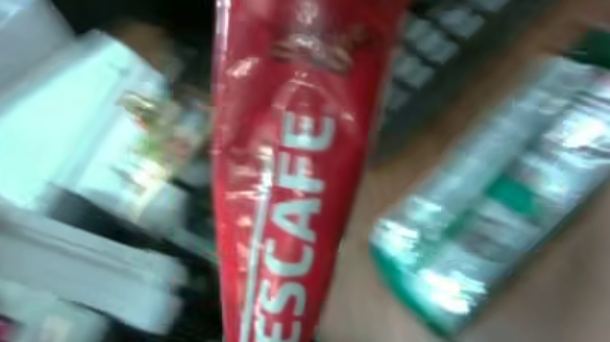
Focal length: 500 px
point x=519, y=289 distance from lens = 0.38 m
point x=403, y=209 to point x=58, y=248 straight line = 0.33 m
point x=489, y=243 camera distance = 0.41 m
